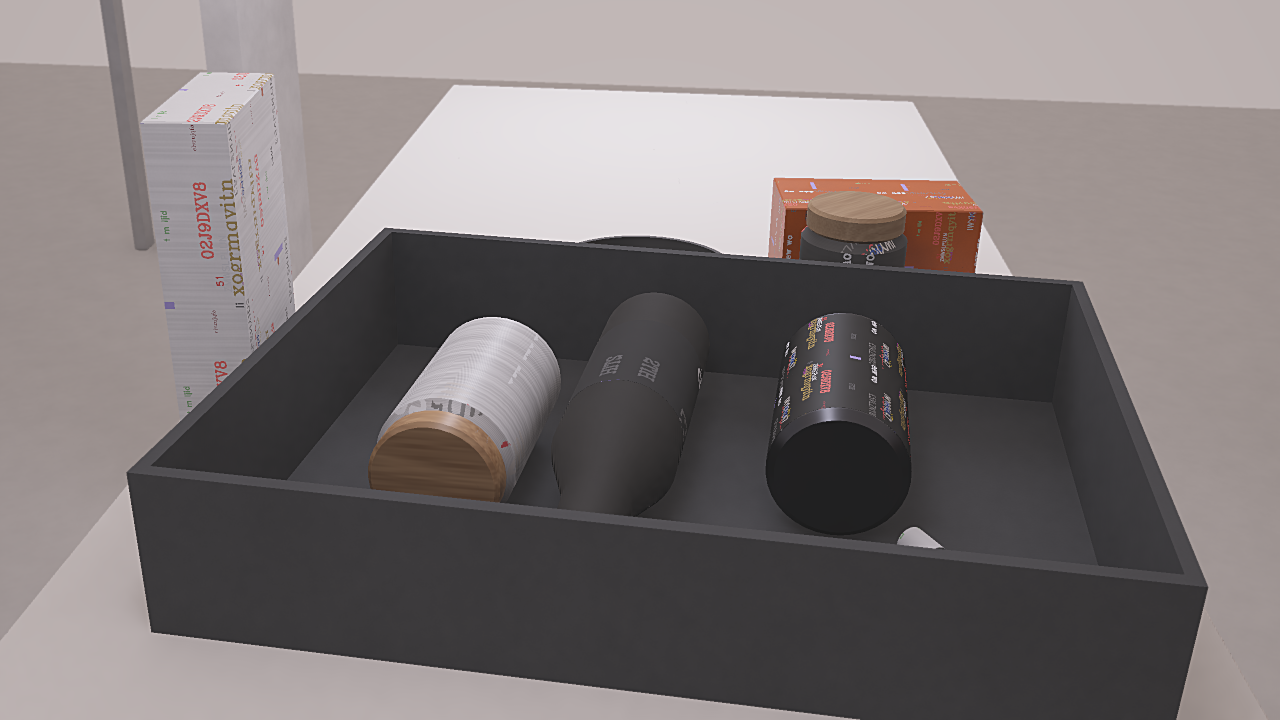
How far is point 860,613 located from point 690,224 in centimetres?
58.7

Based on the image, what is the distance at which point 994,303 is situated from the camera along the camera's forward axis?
731 mm

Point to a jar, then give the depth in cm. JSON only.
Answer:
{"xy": [470, 415], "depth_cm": 58.5}

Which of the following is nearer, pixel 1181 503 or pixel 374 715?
pixel 374 715

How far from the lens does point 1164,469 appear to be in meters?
2.420

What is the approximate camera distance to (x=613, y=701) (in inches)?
19.96

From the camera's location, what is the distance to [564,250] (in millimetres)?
759

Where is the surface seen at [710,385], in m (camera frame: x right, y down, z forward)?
(0.041, 0.015, 0.759)

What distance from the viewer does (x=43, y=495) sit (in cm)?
223.8

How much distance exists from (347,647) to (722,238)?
0.551 metres

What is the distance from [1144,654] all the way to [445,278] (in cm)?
45.4

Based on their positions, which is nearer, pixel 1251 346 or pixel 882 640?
pixel 882 640

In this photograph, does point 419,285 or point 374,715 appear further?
point 419,285

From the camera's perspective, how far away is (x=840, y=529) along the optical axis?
0.608 metres

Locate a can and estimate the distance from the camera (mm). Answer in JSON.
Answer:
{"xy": [840, 427], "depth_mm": 587}

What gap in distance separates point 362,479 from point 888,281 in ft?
1.006

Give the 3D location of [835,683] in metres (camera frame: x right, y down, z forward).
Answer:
(0.074, 0.122, 0.496)

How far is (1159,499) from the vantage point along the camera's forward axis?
1.670 feet

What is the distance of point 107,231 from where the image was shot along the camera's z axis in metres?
3.463
